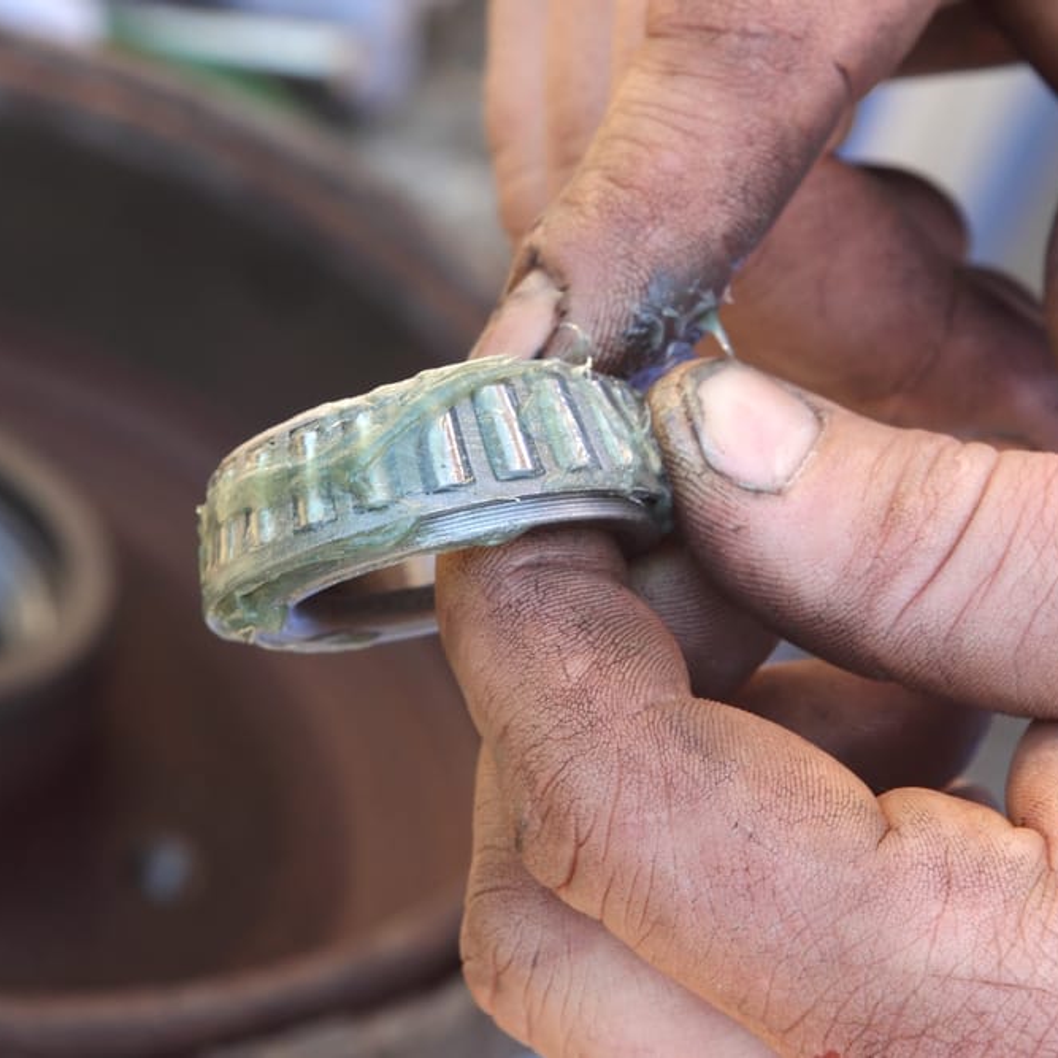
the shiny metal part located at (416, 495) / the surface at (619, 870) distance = 0.038 meters
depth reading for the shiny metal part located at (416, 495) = 0.208 meters
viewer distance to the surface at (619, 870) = 0.205 meters
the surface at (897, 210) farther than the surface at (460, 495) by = 0.086 meters
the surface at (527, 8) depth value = 0.297 meters
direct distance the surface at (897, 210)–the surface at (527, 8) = 0.053 meters
